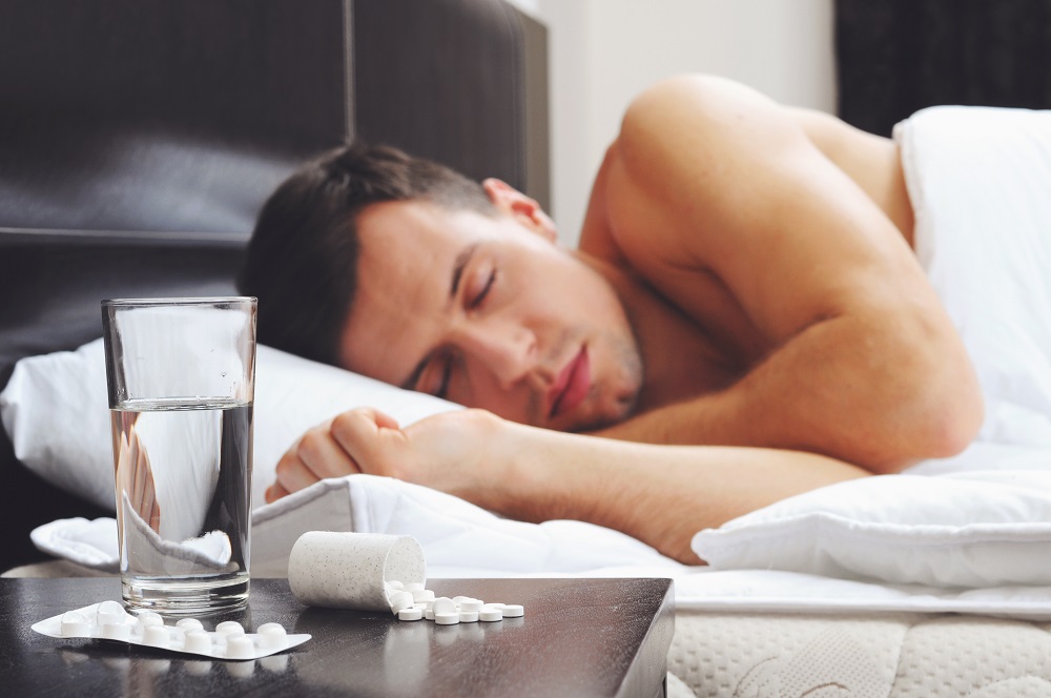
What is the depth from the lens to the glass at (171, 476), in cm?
100.1
